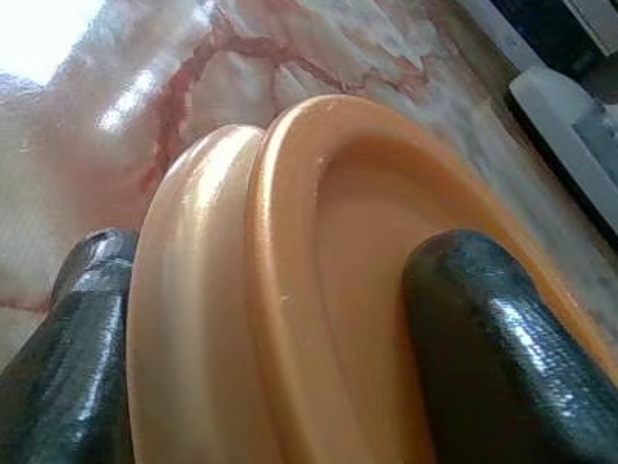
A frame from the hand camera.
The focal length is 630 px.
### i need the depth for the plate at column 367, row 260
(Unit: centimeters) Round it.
10 cm

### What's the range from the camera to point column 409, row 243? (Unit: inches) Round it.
5 in

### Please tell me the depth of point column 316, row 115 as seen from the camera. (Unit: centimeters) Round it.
10 cm

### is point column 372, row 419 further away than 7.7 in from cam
no

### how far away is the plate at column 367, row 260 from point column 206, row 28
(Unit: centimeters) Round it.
16 cm

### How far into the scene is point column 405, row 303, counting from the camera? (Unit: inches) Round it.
4 in

